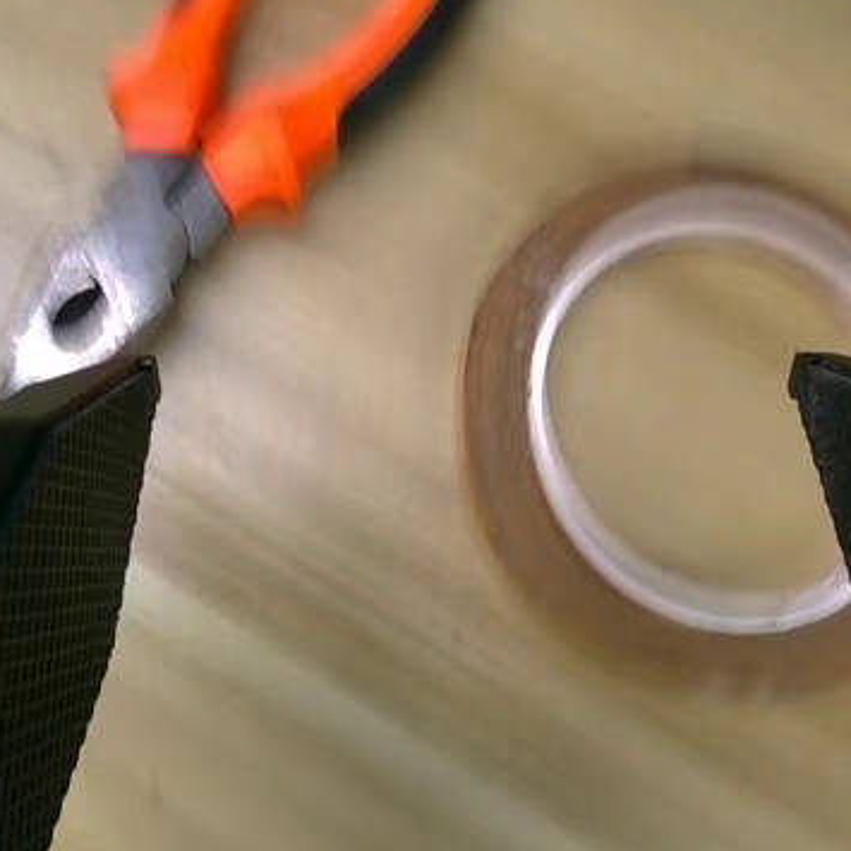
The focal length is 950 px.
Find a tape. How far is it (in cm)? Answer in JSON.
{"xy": [705, 634], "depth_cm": 18.6}
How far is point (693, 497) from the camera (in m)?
0.19
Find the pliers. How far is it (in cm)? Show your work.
Location: (204, 166)
Endpoints: (139, 43), (318, 172)
Size in the image = √((318 − 139)² + (172 − 43)²) = 221 px
Actual size ≈ 4.4 cm
Depth = focal length × actual size / size in the image = 950 × 4.4 / 221 = 18.9 cm
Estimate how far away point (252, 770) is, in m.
0.17
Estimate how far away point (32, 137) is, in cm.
19.4
